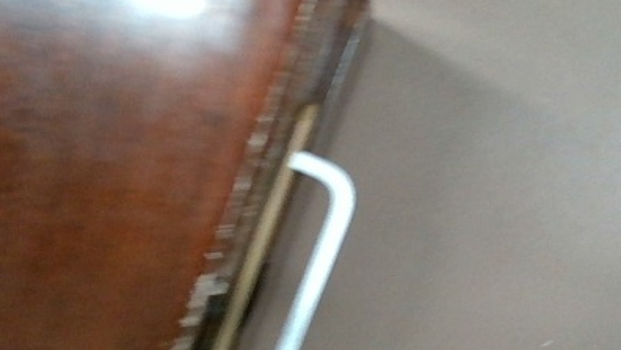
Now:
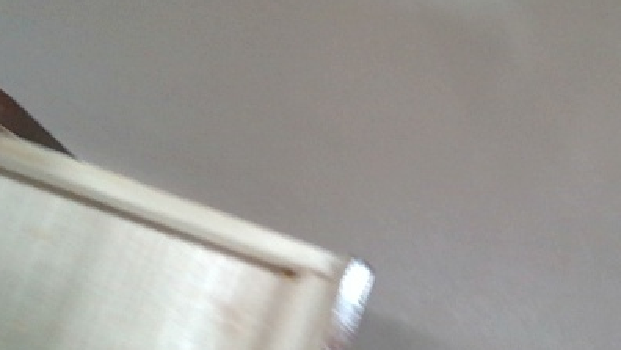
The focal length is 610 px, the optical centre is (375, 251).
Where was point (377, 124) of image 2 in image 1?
out of view
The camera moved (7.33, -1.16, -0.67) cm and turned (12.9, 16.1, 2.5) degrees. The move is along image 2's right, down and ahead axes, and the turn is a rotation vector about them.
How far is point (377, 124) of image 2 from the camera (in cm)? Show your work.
In image 1: out of view, so can't triangulate
Estimated depth ≈ 47.3 cm
